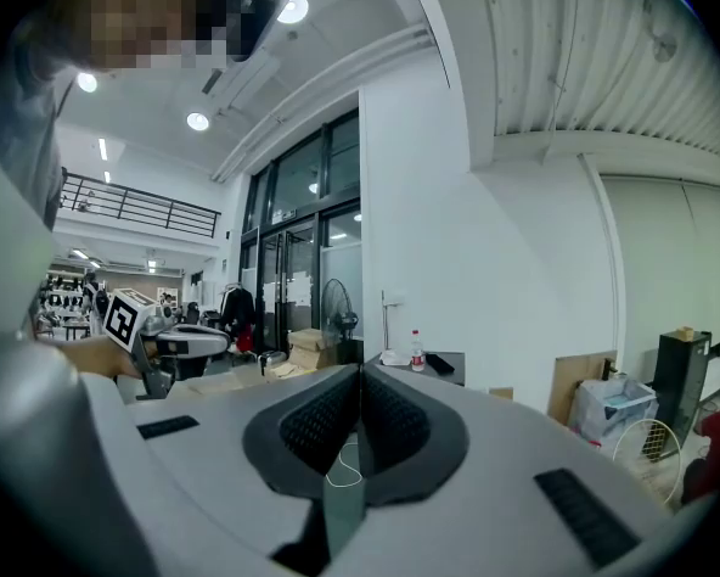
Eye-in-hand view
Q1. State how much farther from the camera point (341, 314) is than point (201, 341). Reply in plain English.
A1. Subtracting the depth of point (201, 341) from that of point (341, 314) gives 1.46 m.

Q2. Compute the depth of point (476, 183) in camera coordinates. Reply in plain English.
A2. In camera coordinates, point (476, 183) has a depth of 1.33 m.

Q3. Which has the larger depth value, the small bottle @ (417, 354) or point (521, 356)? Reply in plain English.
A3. Of the small bottle @ (417, 354) and point (521, 356), the more remote from the camera is point (521, 356).

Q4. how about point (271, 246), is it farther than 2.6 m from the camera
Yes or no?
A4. Yes

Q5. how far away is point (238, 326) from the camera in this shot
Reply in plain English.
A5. The range from the camera to point (238, 326) is 2.99 m.

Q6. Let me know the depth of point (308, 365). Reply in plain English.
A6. The distance from the camera to point (308, 365) is 1.96 m.

